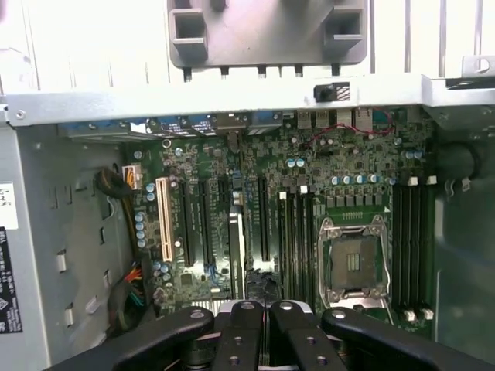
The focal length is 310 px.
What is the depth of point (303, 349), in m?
0.079
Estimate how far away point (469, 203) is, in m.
0.284
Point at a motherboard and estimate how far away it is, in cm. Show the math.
Location: (308, 209)
Edges: (135, 217), (432, 221)
Span in pixels = √((432 - 135)² + (221 - 217)²) = 297 px
Physical span ≈ 31.8 cm
Depth = focal length · physical span / span in pixels = 310 · 31.8 / 297 = 33.2 cm
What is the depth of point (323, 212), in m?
0.326
